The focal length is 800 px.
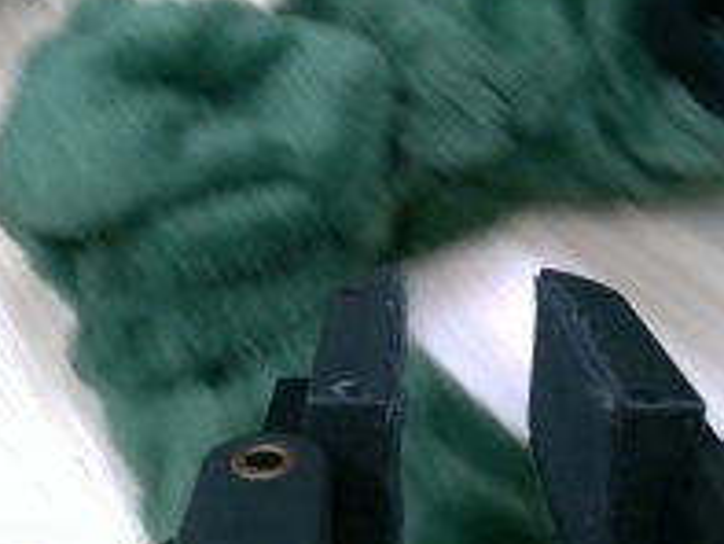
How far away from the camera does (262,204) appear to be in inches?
5.92

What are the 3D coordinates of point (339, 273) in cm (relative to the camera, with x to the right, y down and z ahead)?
(-0.4, 0.0, 15.9)

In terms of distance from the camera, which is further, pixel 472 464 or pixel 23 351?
pixel 23 351

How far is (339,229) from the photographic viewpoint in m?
0.156

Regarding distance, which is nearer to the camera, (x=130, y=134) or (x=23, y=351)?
(x=130, y=134)

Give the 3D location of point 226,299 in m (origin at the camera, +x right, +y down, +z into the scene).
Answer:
(-0.025, 0.005, 0.152)

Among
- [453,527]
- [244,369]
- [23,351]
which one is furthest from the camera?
[23,351]

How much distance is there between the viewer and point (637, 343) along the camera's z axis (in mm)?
83

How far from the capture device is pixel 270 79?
0.159m

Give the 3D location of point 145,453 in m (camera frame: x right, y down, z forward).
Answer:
(-0.040, 0.034, 0.150)

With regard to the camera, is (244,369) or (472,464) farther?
(244,369)

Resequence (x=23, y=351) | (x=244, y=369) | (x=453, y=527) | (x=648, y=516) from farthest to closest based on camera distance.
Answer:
(x=23, y=351), (x=244, y=369), (x=453, y=527), (x=648, y=516)

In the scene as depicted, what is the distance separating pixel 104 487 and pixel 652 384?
12.2 cm

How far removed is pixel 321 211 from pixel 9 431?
8.4 centimetres

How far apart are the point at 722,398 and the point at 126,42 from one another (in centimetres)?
13.7

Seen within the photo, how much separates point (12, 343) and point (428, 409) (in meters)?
0.108

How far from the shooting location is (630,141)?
166mm

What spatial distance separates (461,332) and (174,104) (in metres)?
0.075

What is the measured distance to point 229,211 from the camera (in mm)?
150

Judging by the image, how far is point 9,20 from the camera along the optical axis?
0.837ft

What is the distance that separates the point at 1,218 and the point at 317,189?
6.9 centimetres

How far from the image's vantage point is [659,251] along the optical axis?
176mm

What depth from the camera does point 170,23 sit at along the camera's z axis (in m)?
0.160
